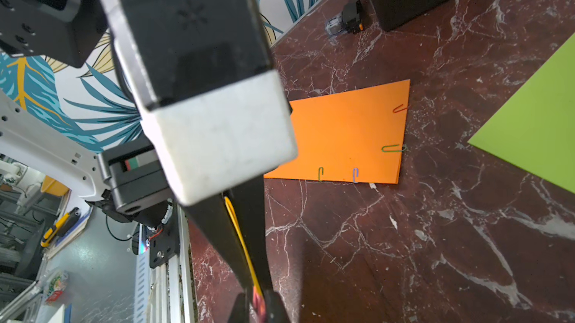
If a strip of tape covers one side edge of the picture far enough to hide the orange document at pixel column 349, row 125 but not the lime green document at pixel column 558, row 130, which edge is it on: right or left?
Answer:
left
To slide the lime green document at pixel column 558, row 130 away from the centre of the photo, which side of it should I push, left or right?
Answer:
left
